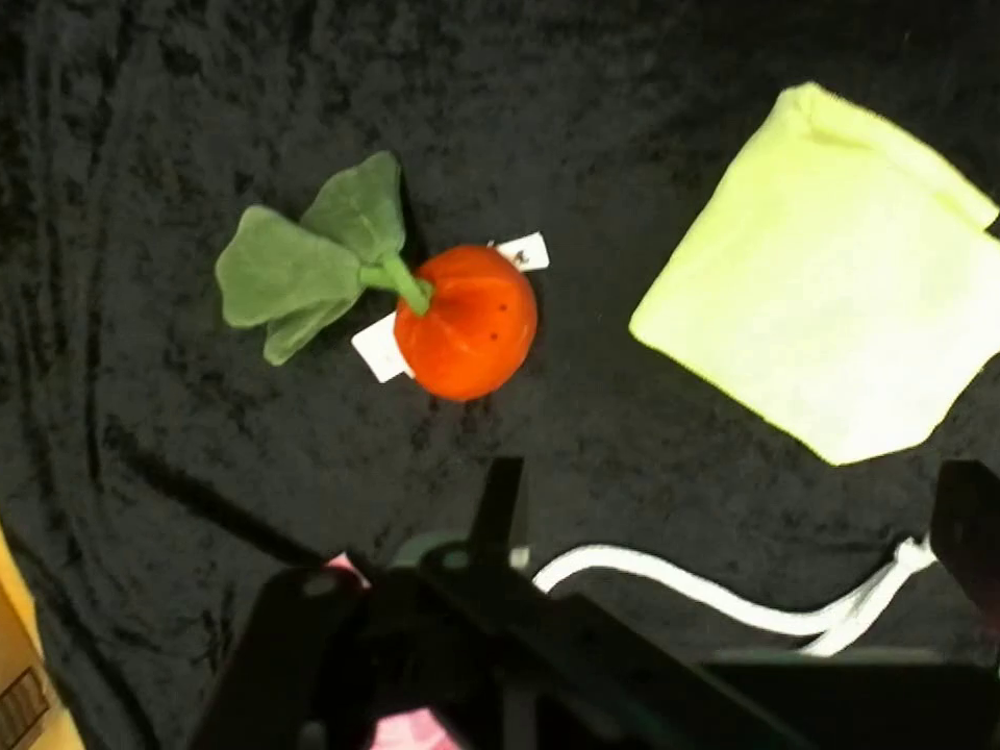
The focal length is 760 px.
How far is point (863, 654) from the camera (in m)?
0.525
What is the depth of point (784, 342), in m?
0.449
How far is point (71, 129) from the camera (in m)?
0.433
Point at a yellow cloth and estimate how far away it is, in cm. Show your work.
Location: (839, 298)
Edges: (712, 197), (978, 369)
Span in the image = √((978 − 712)² + (369 − 197)²) = 317 px
Actual span ≈ 19.3 cm
Distance from the camera = focal length × actual span ÷ span in the image = 760 × 19.3 ÷ 317 = 46.3 cm
